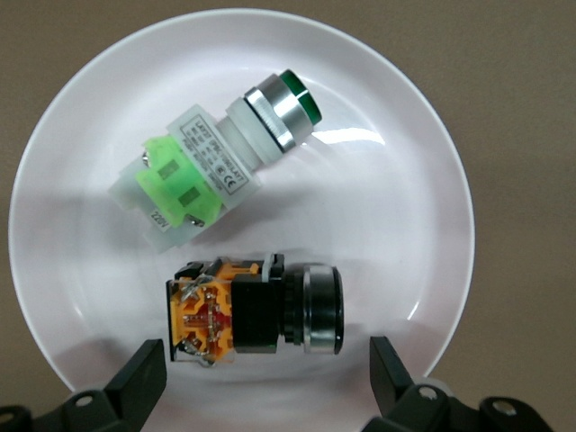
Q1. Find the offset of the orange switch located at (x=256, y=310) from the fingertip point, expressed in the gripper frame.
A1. Left 0.1 inches, then up 1.1 inches, then back 1.2 inches

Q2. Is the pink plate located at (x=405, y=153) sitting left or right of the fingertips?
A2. Right

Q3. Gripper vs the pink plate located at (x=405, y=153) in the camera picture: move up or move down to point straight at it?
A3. Up

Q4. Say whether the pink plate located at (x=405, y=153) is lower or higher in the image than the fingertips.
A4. Higher

